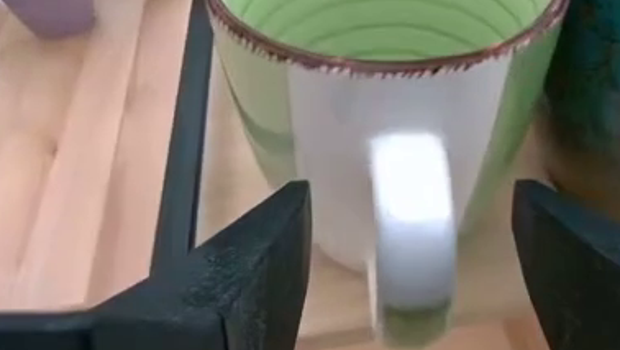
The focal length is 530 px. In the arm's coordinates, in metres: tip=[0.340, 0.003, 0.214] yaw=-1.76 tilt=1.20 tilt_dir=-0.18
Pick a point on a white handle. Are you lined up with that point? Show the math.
White handle: at (414, 262)
Where the gripper would land if it went straight down: (419, 198)
Offset right in the image ~ -0.002 m
Offset up in the image ~ -0.013 m
Image right, in the arm's axes = (cos(yaw), sin(yaw)) = (cos(-1.76), sin(-1.76)) = (-0.188, -0.982)
Image up, in the arm's axes = (-sin(yaw), cos(yaw)) = (0.982, -0.188)
Move = offset right * image right + offset up * image up = -0.002 * (-0.188, -0.982) + (-0.013) * (0.982, -0.188) = (-0.012, 0.004) m
Goal = tip + move = (0.340, 0.003) + (-0.012, 0.004) = (0.328, 0.007) m
Length of the move = sqrt((-0.012)**2 + 0.004**2) = 0.013 m
Lined up (within 0.02 m)? 0.013 < 0.02, so yes
